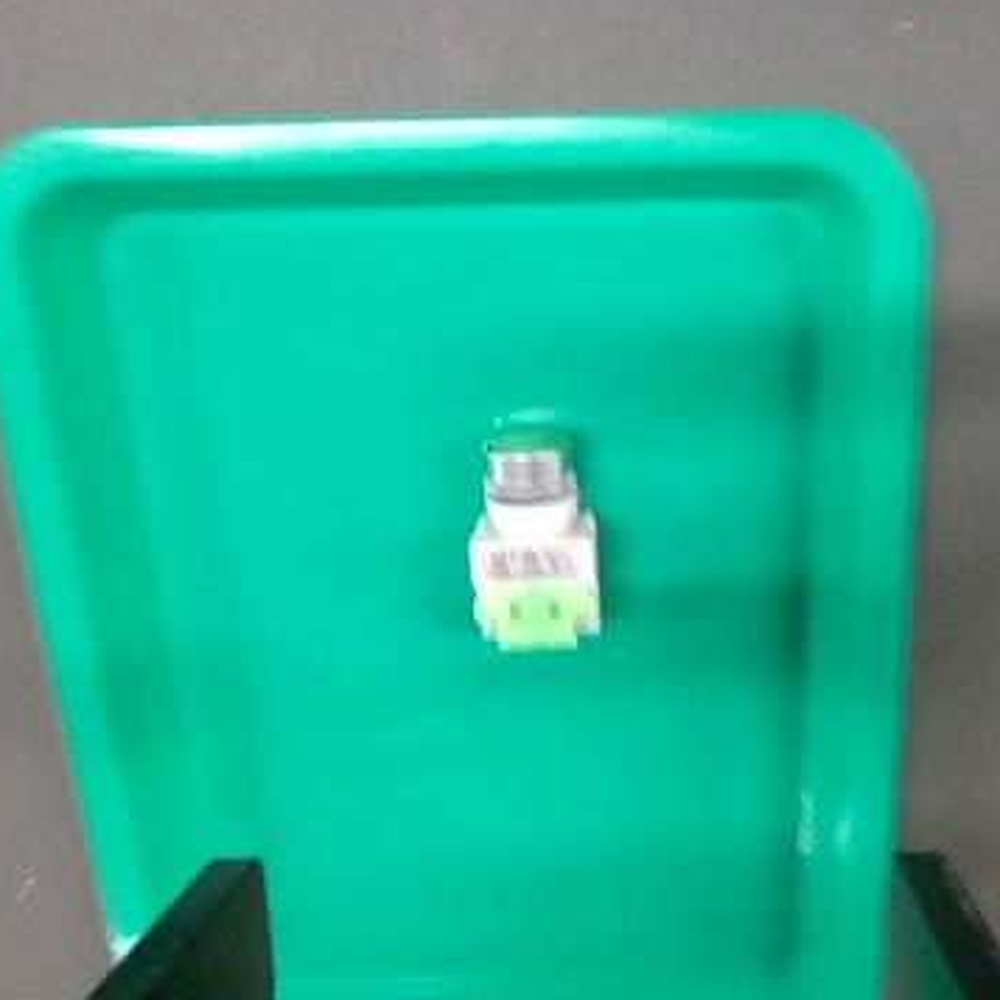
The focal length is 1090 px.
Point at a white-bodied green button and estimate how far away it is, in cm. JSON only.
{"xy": [530, 553], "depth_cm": 32.4}
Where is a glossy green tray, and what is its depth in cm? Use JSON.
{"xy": [43, 561], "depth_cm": 32.3}
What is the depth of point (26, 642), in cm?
36.0
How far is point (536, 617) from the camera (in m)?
0.33
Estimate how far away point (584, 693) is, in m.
0.37
